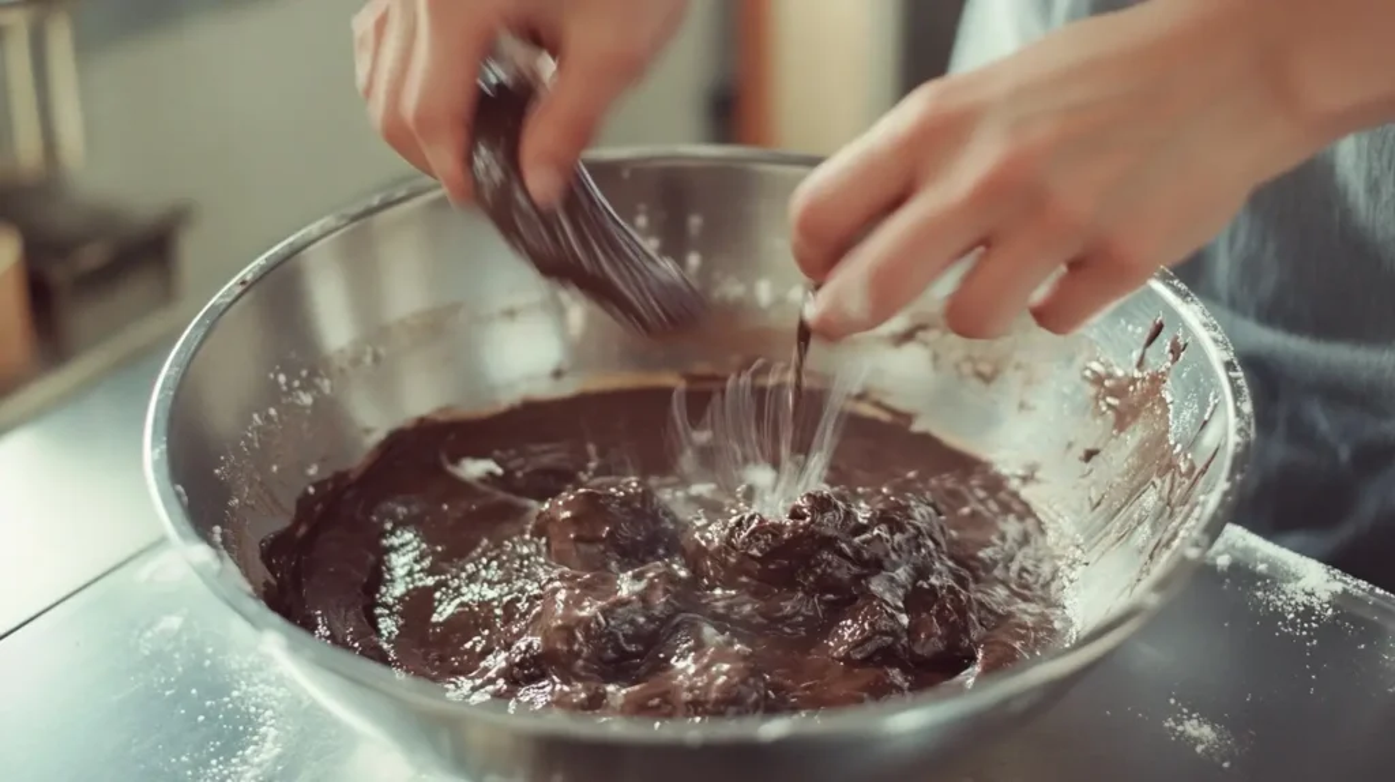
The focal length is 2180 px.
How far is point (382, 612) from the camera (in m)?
0.848
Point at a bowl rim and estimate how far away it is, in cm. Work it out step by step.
Location: (679, 730)
Edge pixels: (151, 472), (1198, 563)
Size in pixels = sqrt((1198 - 151)^2 + (563 - 472)^2) = 1051 px
True size ≈ 34.0 cm
Depth = focal length * true size / size in pixels = 2180 * 34.0 / 1051 = 70.5 cm
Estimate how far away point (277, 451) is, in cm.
89.7
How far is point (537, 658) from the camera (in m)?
0.787
